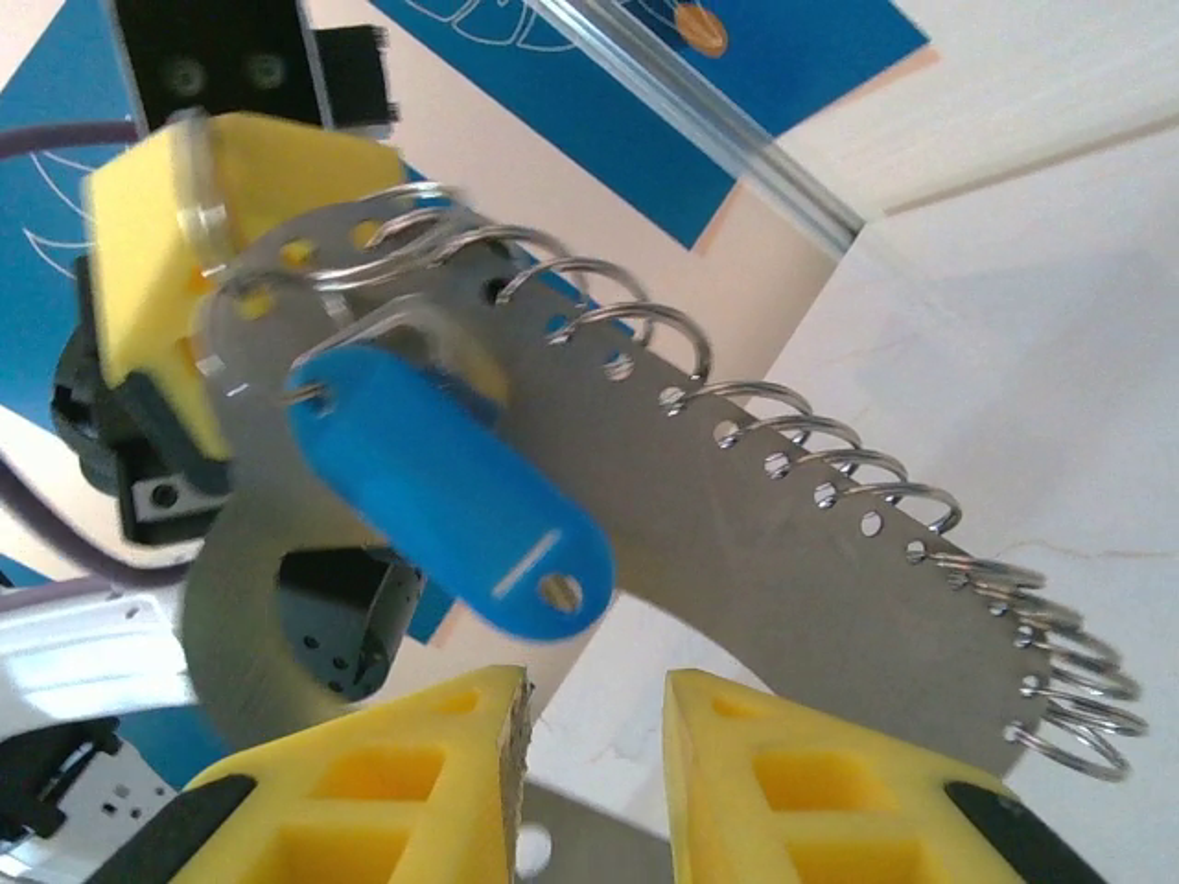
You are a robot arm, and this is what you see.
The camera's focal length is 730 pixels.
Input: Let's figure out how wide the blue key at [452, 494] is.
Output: 20 mm
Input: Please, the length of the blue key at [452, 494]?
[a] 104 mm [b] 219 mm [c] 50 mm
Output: [c]
